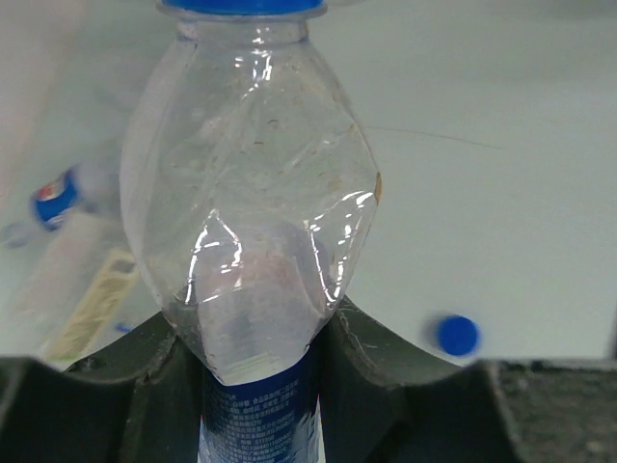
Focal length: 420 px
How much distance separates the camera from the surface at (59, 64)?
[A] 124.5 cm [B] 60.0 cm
[B] 60.0 cm
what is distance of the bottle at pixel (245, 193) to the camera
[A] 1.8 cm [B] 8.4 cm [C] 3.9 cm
[B] 8.4 cm
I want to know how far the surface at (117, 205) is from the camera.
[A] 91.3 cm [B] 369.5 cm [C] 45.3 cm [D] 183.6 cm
[C] 45.3 cm
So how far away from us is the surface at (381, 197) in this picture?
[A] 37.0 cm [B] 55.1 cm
[A] 37.0 cm
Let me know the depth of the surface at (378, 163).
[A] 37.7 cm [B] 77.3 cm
[A] 37.7 cm
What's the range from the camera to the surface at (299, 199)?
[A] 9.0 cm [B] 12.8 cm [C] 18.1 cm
[A] 9.0 cm
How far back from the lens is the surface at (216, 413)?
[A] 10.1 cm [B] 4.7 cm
[A] 10.1 cm
